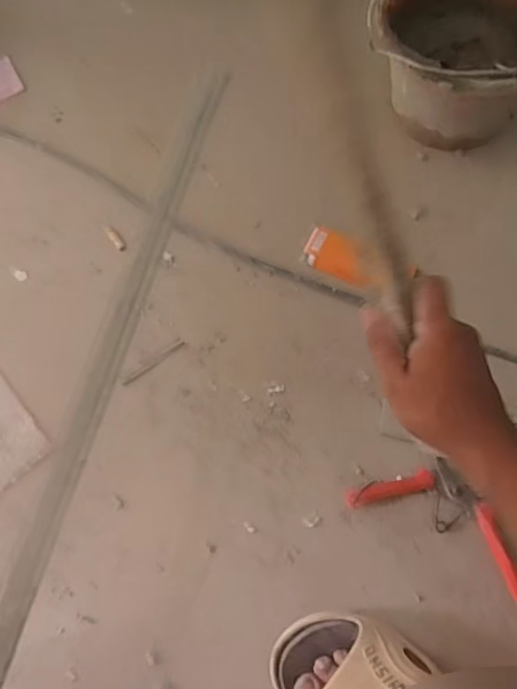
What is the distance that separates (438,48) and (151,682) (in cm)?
79.7

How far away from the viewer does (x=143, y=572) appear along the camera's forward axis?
596 millimetres

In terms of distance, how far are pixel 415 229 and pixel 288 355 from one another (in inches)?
9.68

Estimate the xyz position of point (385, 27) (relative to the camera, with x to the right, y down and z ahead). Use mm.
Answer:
(153, -384, 655)

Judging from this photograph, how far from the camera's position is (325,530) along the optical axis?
0.594 meters

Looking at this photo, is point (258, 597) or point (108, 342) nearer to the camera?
point (108, 342)

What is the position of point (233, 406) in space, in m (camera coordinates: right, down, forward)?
(-0.029, 0.071, 0.653)

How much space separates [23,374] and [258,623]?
1.277 ft

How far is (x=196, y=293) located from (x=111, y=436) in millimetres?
197

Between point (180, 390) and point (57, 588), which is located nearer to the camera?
point (57, 588)

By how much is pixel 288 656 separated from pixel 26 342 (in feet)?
1.513

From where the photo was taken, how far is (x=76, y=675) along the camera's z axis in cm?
56.4

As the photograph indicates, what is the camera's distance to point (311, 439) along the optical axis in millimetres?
628

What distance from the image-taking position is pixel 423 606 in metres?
0.558

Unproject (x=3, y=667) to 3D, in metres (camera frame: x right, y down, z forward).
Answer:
(-0.140, 0.177, 0.323)

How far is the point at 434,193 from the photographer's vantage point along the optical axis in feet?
2.395

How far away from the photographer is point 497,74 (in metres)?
0.610

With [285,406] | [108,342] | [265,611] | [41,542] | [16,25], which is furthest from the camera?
[16,25]

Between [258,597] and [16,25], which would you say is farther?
[16,25]

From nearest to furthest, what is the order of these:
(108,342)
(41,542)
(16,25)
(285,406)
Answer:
(41,542) → (108,342) → (285,406) → (16,25)

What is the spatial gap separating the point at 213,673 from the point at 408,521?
0.241 meters

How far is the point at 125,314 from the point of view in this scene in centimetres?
42.2

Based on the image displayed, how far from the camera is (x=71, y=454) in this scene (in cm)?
37.4
